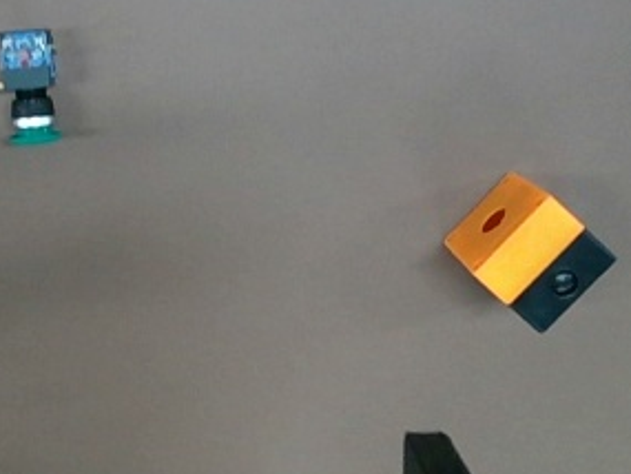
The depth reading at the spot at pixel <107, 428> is 664 millimeters.
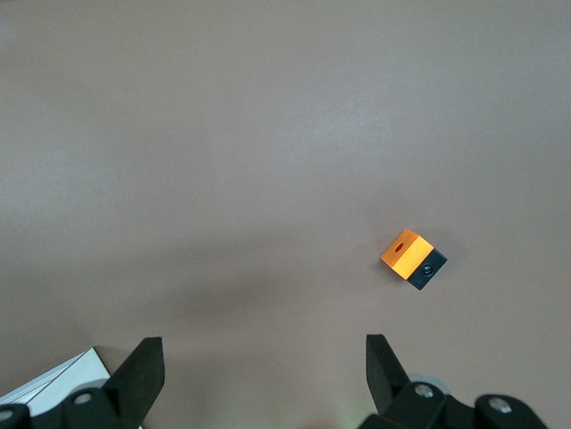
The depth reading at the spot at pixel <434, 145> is 620 millimeters.
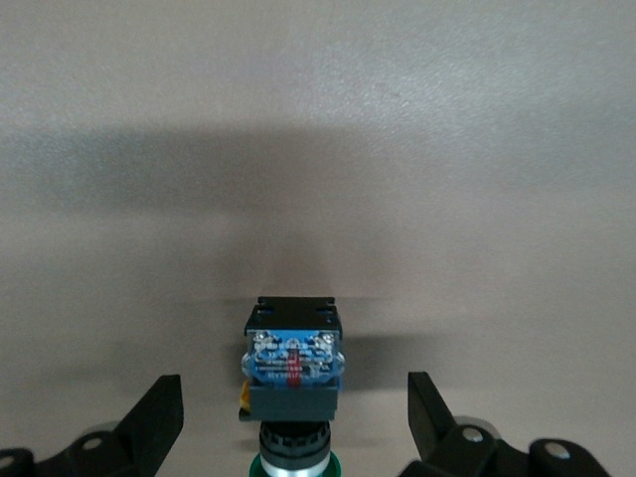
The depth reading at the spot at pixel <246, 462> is 185 millimeters.
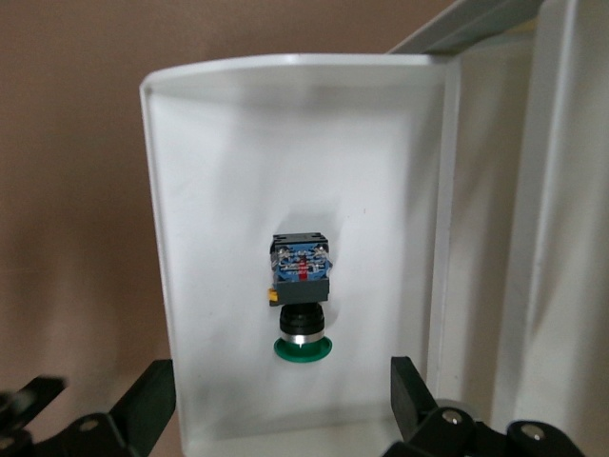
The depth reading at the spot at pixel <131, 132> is 293 millimeters.
